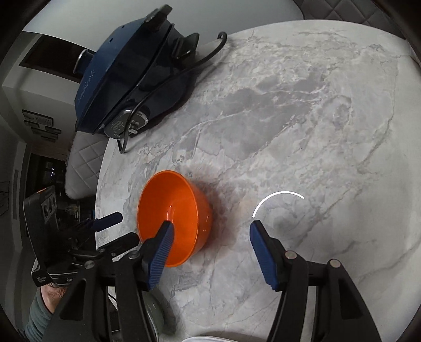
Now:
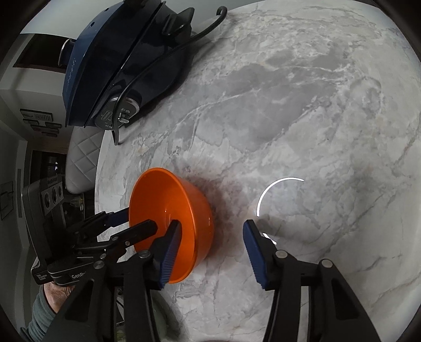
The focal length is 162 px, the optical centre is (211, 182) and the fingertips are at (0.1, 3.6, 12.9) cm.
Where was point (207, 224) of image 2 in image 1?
[205, 219]
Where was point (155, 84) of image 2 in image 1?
[162, 101]
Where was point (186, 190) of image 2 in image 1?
[193, 190]
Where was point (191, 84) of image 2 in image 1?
[194, 103]
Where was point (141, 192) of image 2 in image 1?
[150, 193]
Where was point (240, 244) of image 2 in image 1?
[233, 234]
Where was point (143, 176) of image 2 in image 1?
[153, 178]
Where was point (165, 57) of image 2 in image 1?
[173, 78]
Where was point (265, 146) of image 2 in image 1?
[252, 155]
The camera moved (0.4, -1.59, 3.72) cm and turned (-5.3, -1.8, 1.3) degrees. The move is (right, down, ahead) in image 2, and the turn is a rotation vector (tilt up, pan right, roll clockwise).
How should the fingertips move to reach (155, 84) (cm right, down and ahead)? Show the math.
Same point in image 1: (162, 101)
Lens distortion: too large to triangulate
Depth by eye ≈ 18.9 cm
Right of the camera ≈ -7.9 cm
Down from the camera ≈ -13.9 cm
Offset = (right, down, depth) − fingertips = (-7.9, -13.9, 18.9) − (0.1, 3.6, 12.9) = (-8.0, -17.5, 6.0) cm
Would closing now pinch that exact spot? no
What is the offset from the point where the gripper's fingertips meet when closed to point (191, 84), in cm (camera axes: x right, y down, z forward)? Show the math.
Same point in image 1: (194, 103)
Lens distortion: too large to triangulate
Depth by eye ≈ 19.7 cm
Right of the camera ≈ -2.8 cm
Down from the camera ≈ -13.8 cm
Offset = (right, down, depth) − fingertips = (-2.8, -13.8, 19.7) − (0.1, 3.6, 12.9) = (-2.9, -17.4, 6.8) cm
Would closing now pinch that exact spot? no
